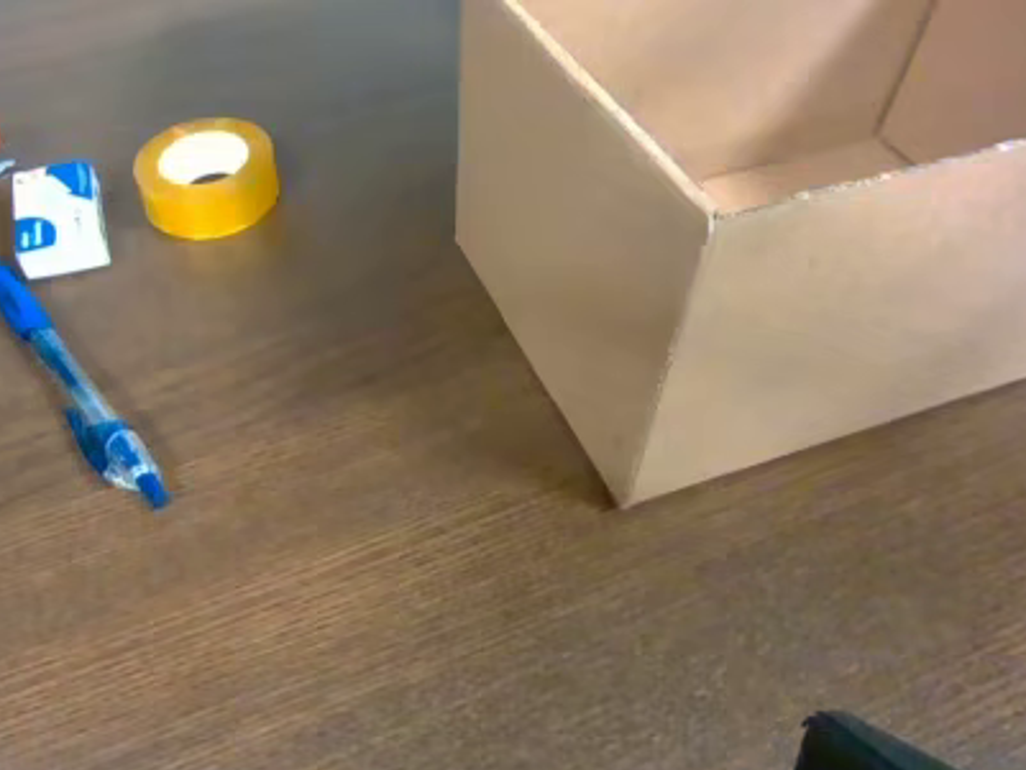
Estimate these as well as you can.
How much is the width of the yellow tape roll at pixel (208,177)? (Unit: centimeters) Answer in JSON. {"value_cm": 5.2}
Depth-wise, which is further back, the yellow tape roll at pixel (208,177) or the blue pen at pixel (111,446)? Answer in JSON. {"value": "yellow tape roll"}
